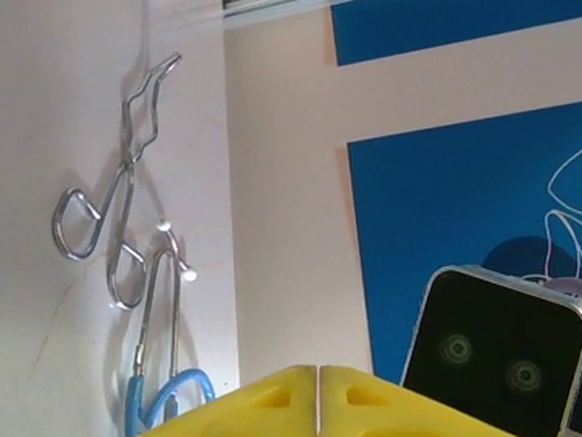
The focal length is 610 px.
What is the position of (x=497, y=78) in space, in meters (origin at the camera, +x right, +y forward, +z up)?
(0.257, 0.739, 0.174)

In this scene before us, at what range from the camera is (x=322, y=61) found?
811mm

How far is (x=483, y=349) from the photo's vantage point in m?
0.160

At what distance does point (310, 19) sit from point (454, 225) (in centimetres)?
35.3

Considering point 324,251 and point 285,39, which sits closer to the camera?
point 324,251

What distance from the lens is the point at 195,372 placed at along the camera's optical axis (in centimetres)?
49.6

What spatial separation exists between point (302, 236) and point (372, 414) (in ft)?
2.218

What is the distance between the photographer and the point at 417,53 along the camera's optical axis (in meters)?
0.777

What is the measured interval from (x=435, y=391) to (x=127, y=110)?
15.17 inches

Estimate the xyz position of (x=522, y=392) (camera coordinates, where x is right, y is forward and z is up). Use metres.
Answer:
(0.059, 0.156, -0.044)

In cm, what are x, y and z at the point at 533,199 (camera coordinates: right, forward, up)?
(27.9, 69.2, 2.3)

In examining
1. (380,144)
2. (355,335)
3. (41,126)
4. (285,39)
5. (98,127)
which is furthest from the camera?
(285,39)

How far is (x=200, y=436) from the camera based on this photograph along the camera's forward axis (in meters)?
0.073

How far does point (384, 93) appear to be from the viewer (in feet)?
2.540

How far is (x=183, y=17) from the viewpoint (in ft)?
2.083

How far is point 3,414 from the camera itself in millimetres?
321

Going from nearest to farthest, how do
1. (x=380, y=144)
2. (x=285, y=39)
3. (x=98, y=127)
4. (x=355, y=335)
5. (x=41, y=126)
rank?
1. (x=41, y=126)
2. (x=98, y=127)
3. (x=355, y=335)
4. (x=380, y=144)
5. (x=285, y=39)

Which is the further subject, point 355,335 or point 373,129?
point 373,129

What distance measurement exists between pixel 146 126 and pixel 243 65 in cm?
35.6

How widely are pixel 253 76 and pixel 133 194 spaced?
399 mm

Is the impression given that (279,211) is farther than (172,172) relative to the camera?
Yes

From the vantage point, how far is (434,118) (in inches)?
29.46

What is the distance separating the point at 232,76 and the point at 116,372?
513 mm
